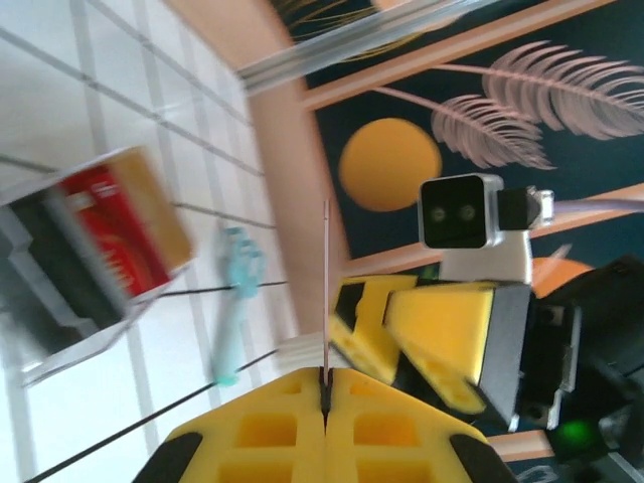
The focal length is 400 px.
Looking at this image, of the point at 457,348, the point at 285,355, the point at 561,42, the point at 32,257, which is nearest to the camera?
the point at 457,348

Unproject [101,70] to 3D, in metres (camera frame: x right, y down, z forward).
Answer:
(-0.210, -0.166, 0.377)

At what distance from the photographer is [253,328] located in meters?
0.54

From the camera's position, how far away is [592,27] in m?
0.67

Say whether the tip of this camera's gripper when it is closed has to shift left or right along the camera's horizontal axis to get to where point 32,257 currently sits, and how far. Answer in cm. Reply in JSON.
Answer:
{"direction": "left", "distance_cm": 16.6}

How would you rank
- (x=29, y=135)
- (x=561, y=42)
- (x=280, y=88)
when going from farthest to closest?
1. (x=280, y=88)
2. (x=561, y=42)
3. (x=29, y=135)

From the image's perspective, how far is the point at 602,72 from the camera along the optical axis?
0.66 metres

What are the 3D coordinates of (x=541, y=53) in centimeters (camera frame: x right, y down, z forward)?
(38.9, -33.3, 69.1)

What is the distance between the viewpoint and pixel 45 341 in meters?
0.25

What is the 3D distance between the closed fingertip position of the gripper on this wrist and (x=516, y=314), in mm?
105

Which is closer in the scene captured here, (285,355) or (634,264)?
(634,264)

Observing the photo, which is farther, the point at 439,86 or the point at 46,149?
the point at 439,86

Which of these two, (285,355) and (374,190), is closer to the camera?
(285,355)

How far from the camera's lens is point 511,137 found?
2.283 feet

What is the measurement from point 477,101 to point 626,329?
59.5 centimetres

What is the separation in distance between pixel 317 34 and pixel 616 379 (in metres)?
0.73

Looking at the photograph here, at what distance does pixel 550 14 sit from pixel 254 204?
0.62m

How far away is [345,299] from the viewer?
174mm

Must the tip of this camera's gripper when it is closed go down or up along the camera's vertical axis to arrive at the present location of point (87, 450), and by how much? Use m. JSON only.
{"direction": "down", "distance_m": 0.104}

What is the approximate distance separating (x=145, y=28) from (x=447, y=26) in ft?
1.77

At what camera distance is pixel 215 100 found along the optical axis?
62.4 centimetres

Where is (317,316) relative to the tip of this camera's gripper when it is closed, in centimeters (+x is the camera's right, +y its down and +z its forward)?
(-0.6, 10.2, 65.3)

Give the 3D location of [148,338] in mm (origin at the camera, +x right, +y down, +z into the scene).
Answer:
(-150, 83, 347)

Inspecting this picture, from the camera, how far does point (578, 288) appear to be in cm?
24.7

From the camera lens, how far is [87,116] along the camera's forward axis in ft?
1.13

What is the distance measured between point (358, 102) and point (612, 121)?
43.2 centimetres

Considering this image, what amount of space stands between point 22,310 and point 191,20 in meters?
0.53
